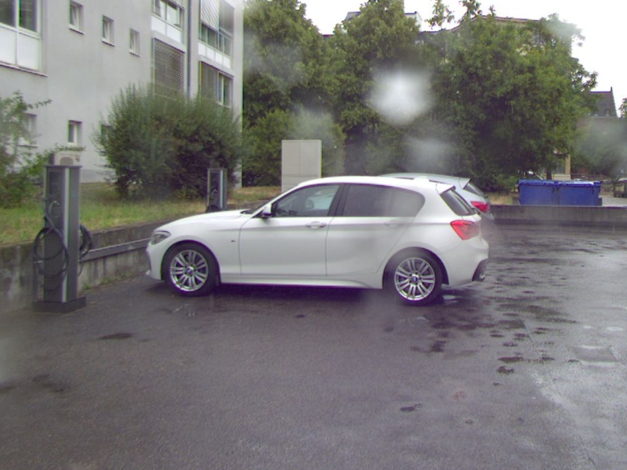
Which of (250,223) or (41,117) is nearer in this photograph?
(250,223)

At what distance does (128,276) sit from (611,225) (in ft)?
41.0

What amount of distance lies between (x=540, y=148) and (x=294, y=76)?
720 inches

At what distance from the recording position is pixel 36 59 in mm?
17103

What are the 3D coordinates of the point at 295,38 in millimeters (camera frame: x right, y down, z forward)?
(-1116, -11762, 41048)

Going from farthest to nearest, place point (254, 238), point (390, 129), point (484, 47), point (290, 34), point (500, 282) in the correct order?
point (290, 34), point (390, 129), point (484, 47), point (500, 282), point (254, 238)

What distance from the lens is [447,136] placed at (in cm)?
2537

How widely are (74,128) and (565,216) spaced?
13.5 m

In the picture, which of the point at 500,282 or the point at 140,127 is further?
the point at 140,127

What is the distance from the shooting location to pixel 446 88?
27.1 meters

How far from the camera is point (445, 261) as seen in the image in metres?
7.47

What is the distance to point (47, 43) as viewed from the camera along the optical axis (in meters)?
17.2

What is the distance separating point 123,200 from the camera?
14.9m

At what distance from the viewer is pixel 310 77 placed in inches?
1651

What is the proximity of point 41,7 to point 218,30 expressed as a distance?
13.4 meters

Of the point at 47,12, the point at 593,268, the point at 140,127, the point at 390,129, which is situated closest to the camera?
the point at 593,268

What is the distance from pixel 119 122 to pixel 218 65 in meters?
15.4

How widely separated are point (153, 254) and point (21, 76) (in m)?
10.1

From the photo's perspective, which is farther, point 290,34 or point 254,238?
point 290,34

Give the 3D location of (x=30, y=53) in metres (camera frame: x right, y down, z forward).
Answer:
(-6.81, -4.28, 16.94)

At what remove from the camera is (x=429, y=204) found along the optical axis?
302 inches

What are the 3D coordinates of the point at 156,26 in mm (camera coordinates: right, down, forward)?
(-5384, -7006, 23506)

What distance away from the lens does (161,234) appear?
8.38 meters
